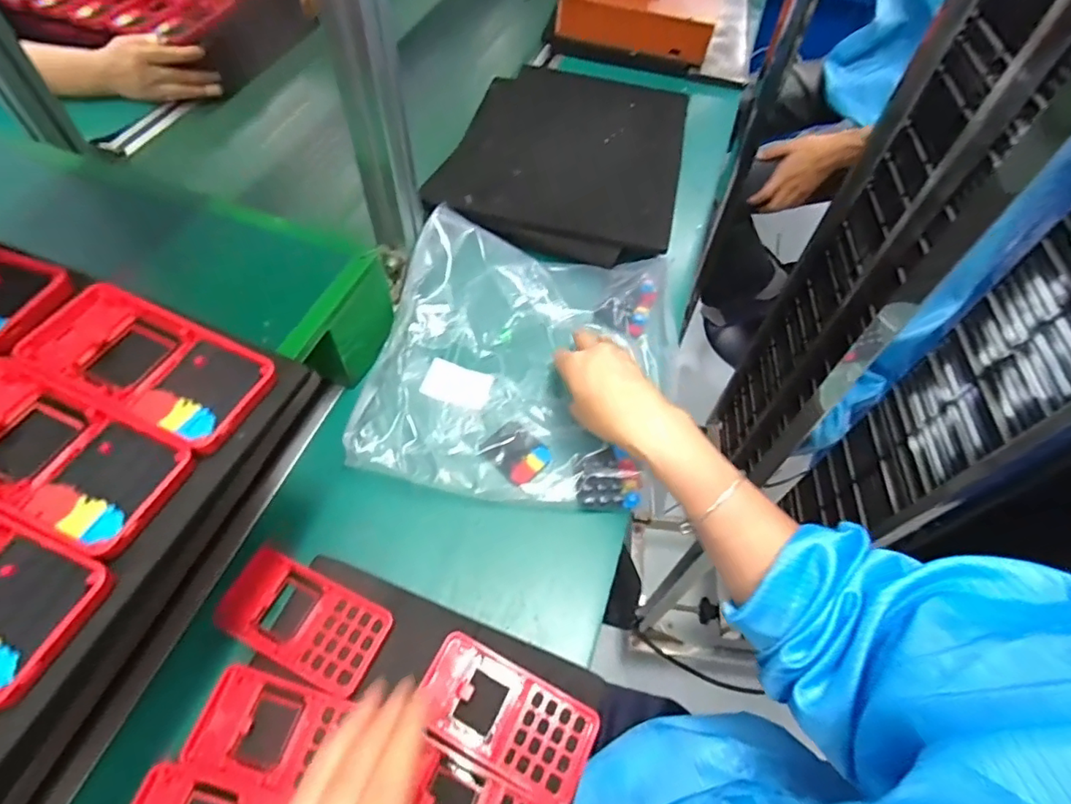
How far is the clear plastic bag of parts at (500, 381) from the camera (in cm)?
53.5
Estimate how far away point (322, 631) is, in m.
0.399
